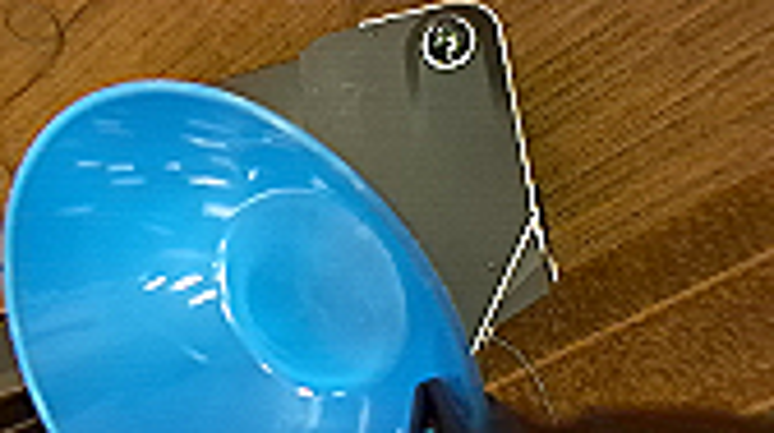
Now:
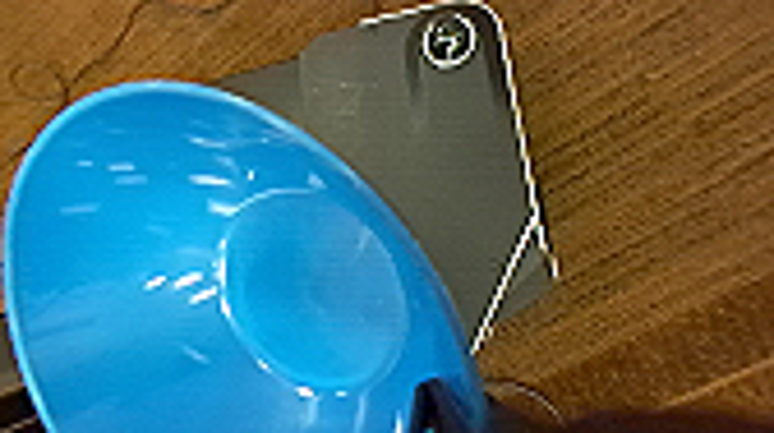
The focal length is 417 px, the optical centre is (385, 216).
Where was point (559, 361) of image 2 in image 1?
hidden
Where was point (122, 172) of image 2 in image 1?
moved
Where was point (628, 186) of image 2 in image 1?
[610, 98]
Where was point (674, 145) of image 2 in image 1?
[655, 56]
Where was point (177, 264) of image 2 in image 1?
moved
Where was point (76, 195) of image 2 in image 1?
moved
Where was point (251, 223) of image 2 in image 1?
moved
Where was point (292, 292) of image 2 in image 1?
moved
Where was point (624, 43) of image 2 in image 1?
out of view
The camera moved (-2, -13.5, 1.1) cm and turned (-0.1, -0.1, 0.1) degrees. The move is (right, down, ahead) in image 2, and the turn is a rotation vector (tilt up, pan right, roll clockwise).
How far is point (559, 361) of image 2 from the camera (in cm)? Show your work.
Match in image 1: hidden, so can't triangulate
Depth by eye ≈ 63.8 cm
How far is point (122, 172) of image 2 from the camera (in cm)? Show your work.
Match in image 1: it moved, so can't triangulate
Depth by eye ≈ 15.4 cm
